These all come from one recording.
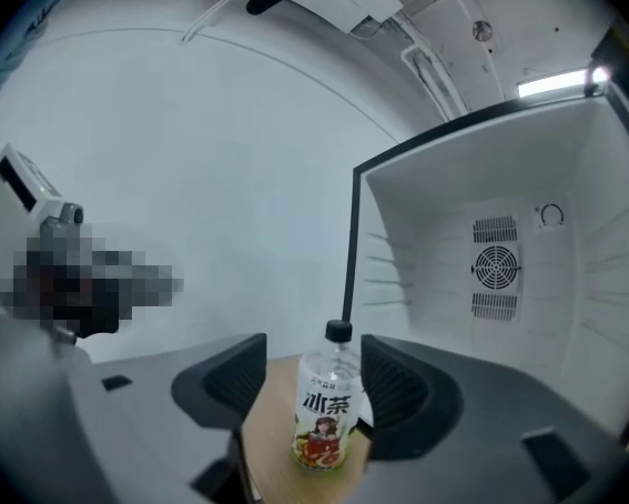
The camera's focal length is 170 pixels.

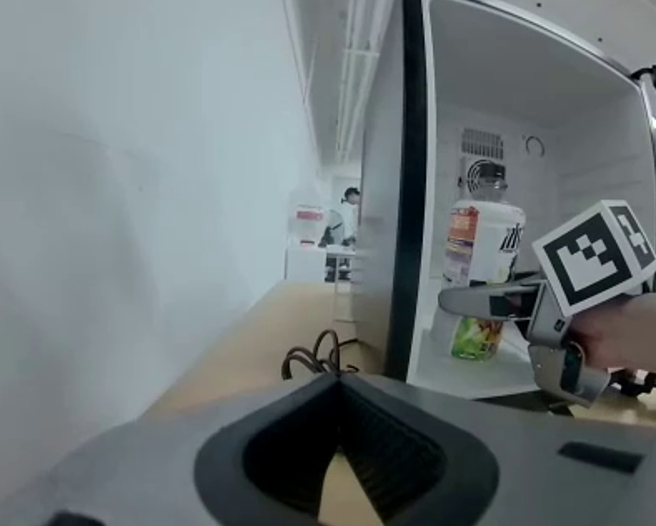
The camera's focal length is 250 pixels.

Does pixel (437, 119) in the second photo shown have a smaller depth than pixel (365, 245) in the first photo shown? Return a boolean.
False
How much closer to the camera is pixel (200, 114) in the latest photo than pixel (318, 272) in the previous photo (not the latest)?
215 millimeters.
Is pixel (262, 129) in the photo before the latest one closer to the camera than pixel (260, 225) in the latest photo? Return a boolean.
True
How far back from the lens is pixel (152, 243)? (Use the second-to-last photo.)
394 millimeters.
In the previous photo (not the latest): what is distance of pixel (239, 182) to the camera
551 millimeters.
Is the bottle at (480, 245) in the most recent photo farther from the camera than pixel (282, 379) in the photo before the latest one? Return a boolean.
False
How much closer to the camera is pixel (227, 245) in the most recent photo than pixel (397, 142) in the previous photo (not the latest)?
448 millimeters.
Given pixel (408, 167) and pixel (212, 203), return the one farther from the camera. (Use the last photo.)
Pixel (212, 203).
